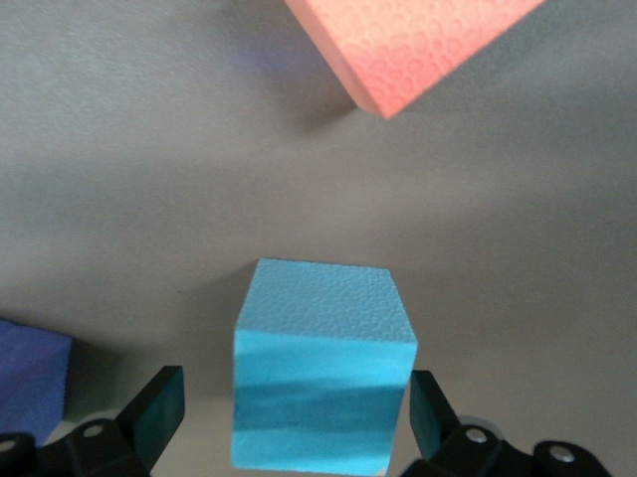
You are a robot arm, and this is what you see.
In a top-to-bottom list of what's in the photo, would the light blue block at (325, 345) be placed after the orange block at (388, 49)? Yes
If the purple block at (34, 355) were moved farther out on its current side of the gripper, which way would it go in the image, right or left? Left
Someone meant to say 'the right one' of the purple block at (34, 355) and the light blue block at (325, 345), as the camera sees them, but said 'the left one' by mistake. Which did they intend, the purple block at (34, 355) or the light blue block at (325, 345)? The light blue block
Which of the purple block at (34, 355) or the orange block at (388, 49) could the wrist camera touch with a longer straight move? The purple block
